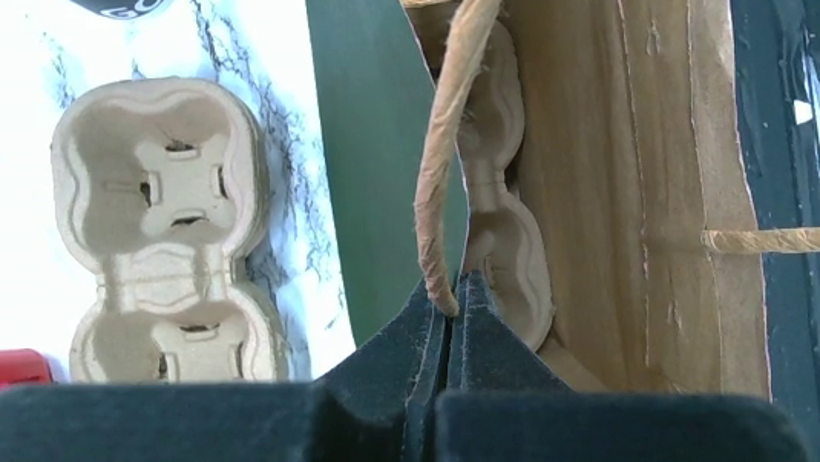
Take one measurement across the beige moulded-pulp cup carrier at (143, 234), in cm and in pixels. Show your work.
Real span: about 10.1 cm
Endpoints: (65, 242), (266, 224)
Span in pixels = sqrt((266 - 65)^2 + (242 - 224)^2) = 202 px
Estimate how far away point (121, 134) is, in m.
0.335
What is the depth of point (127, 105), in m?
0.319
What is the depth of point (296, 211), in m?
0.382
